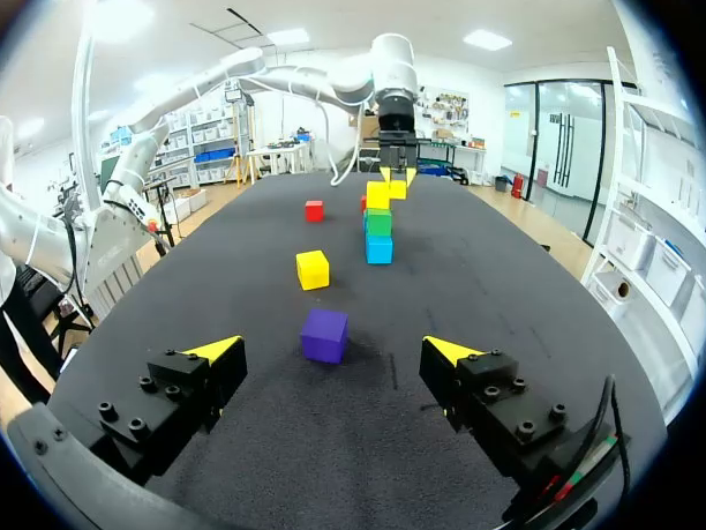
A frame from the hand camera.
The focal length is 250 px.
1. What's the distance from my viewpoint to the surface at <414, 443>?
I'd estimate 4.8 in.
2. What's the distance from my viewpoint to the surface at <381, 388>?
I'd estimate 6.4 in.
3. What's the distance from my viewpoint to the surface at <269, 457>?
I'd estimate 4.3 in.
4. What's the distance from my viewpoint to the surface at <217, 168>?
I'd estimate 154.6 in.
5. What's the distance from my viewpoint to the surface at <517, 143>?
I'd estimate 141.3 in.
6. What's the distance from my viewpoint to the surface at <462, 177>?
I'd estimate 165.6 in.
